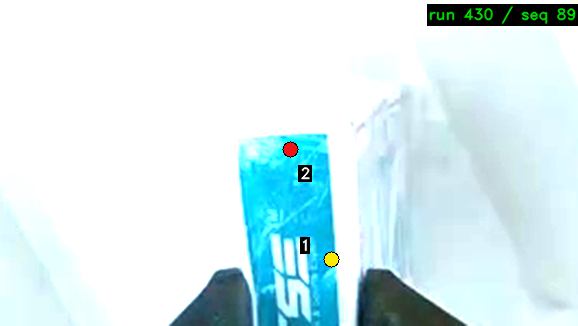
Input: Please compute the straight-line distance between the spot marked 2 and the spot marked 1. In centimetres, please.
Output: 1.5 cm
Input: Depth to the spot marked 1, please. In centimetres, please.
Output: 9.3 cm
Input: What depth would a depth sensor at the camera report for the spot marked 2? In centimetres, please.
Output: 9.1 cm
